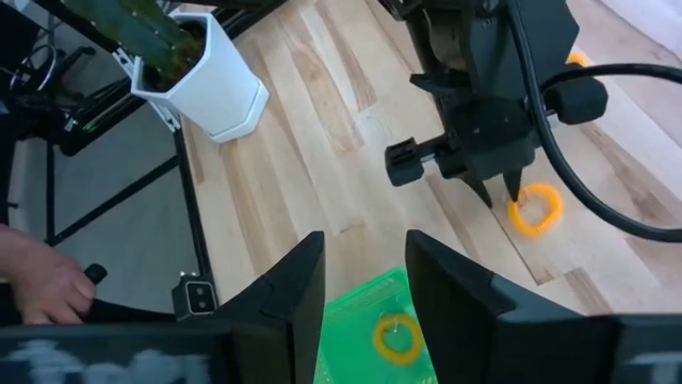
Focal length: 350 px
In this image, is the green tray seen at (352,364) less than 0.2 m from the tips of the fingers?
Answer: no
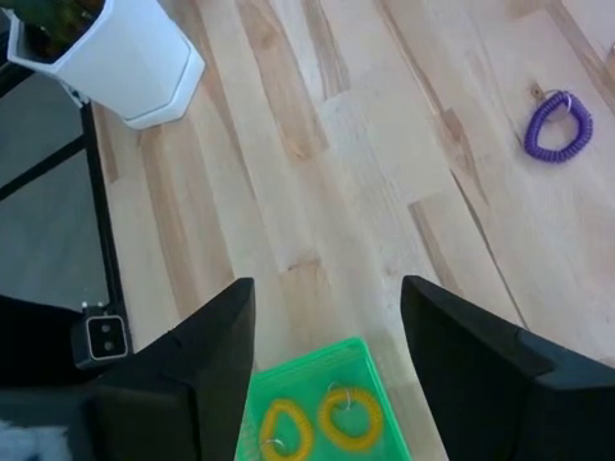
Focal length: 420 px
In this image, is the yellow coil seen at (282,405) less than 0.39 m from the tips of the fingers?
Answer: yes
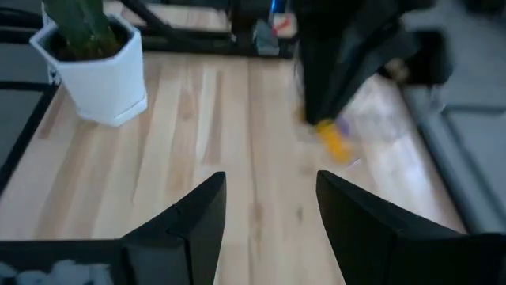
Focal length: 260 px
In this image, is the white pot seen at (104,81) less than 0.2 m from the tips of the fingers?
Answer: no
